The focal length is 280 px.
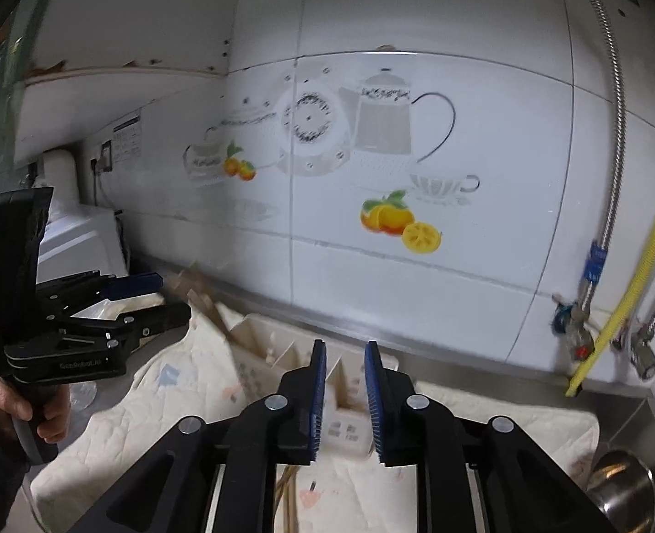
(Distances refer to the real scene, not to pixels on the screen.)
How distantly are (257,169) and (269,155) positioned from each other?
2.9 centimetres

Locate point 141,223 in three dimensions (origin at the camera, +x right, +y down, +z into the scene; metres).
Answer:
(-0.452, -0.109, 0.571)

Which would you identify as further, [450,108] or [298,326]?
[298,326]

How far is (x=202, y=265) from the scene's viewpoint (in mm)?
511

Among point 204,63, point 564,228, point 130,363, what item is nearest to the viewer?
point 564,228

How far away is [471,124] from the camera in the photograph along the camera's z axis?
24.0cm

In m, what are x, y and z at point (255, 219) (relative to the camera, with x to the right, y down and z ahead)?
(-0.108, -0.071, 0.409)

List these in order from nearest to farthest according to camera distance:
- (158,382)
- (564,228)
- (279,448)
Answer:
1. (279,448)
2. (564,228)
3. (158,382)

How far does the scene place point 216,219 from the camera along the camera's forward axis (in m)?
0.45

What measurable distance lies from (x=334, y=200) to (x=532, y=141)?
24.5cm

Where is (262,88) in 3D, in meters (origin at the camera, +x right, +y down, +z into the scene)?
(-0.091, -0.242, 0.323)

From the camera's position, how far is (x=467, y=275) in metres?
0.30

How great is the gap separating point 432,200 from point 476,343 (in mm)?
194

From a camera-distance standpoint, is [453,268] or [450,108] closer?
[450,108]

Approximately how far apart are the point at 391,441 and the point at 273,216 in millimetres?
361

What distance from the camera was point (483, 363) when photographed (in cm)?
31.5

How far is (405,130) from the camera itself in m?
0.27

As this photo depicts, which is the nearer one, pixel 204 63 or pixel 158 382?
pixel 204 63

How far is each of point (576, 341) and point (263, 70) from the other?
1.643ft

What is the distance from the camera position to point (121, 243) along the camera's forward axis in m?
0.53

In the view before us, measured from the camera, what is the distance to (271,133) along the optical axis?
34.4 centimetres

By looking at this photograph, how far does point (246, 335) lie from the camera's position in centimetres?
34.2

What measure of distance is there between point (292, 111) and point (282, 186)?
0.10 m
